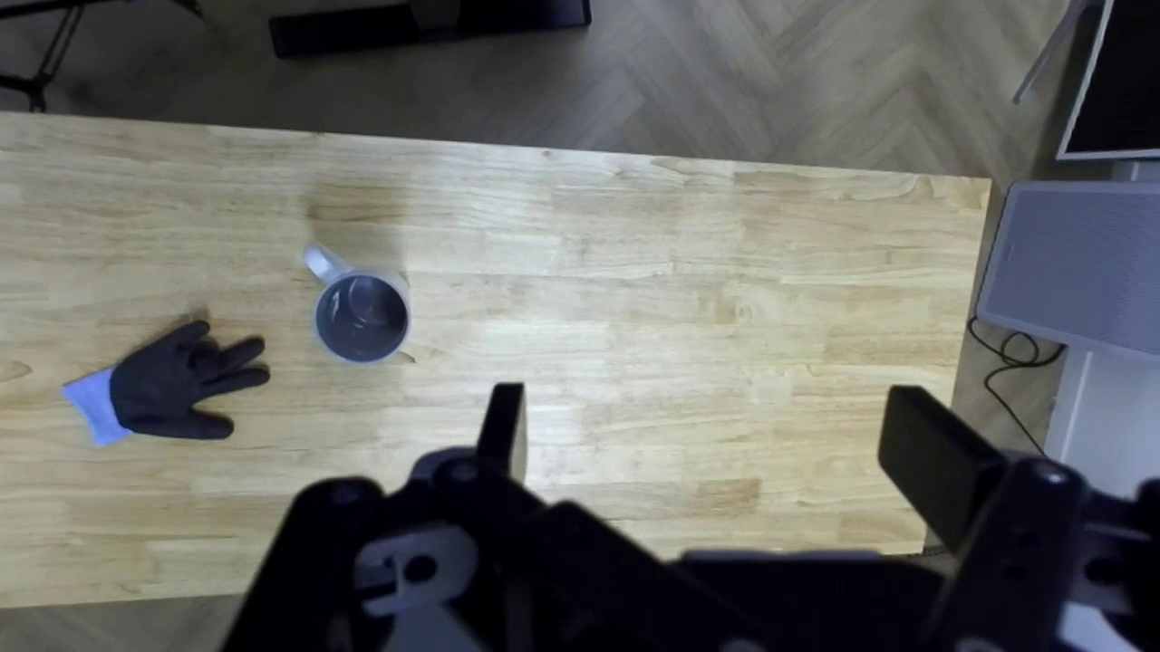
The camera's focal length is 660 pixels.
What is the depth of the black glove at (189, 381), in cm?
70.6
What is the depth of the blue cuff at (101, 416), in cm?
66.0
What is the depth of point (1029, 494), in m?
0.108
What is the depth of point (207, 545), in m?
0.733
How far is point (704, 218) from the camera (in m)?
0.763
